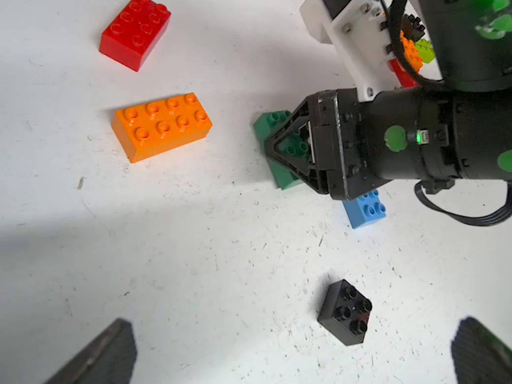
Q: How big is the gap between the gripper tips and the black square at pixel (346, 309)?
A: Close to 17 cm.
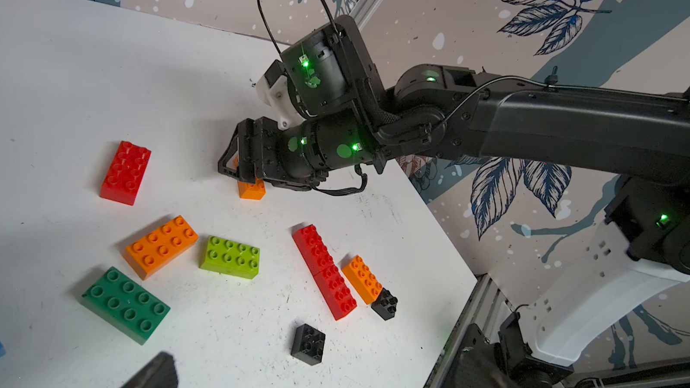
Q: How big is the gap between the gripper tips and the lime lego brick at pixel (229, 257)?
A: Close to 26 cm.
